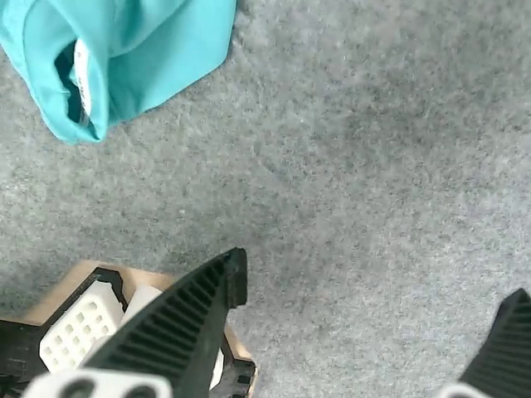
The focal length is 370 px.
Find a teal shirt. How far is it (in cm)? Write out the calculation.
Pixel: (129, 39)
Edge pixels: (17, 71), (210, 71)
Apparent span = 210 - 17 = 193 px
Physical span ~ 9.1 cm
Depth = focal length * physical span / apparent span = 370 * 9.1 / 193 = 17.4 cm
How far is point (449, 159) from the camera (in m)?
0.215
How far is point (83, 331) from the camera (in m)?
0.218
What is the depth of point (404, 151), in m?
0.211
